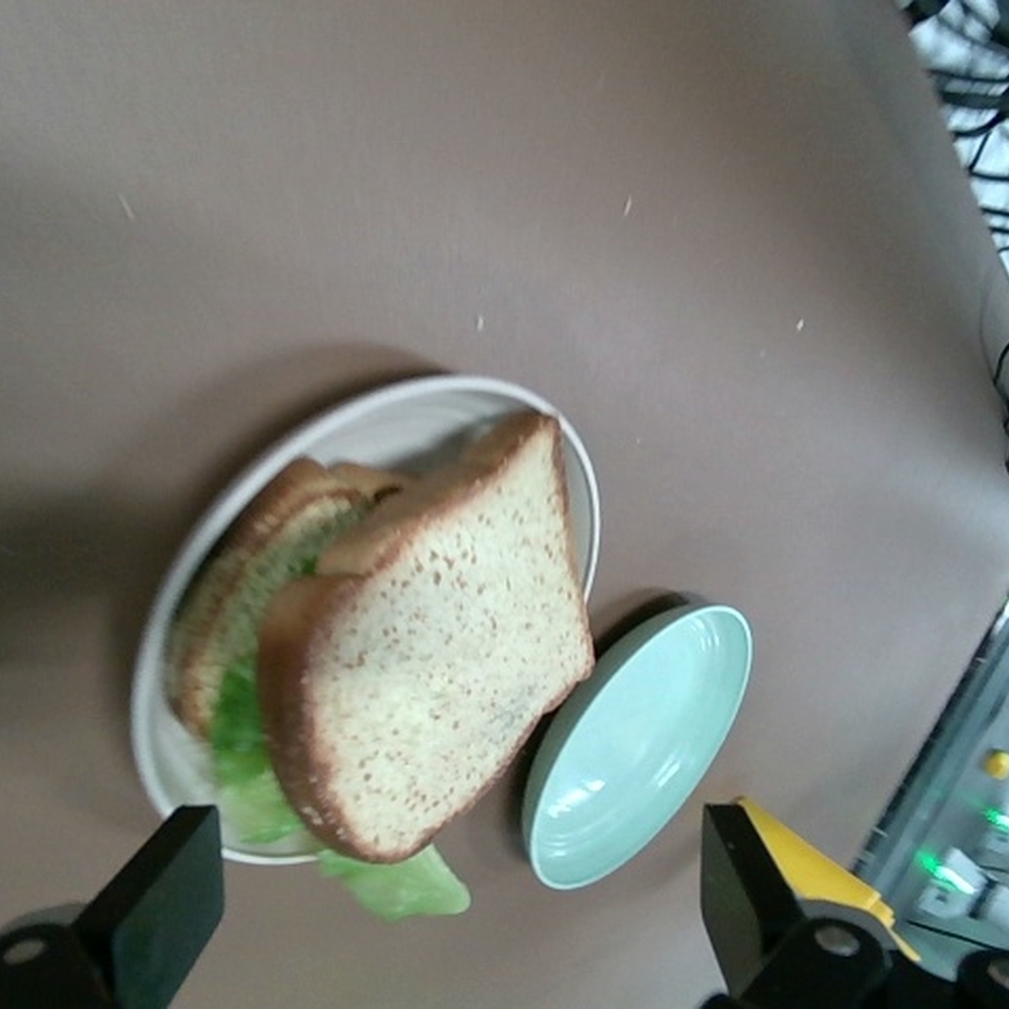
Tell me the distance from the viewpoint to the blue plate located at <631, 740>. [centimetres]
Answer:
52.3 centimetres
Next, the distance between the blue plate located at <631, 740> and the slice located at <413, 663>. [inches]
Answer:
11.7 inches
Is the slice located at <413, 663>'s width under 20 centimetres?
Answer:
yes
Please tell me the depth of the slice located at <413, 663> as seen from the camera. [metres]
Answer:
0.265 metres
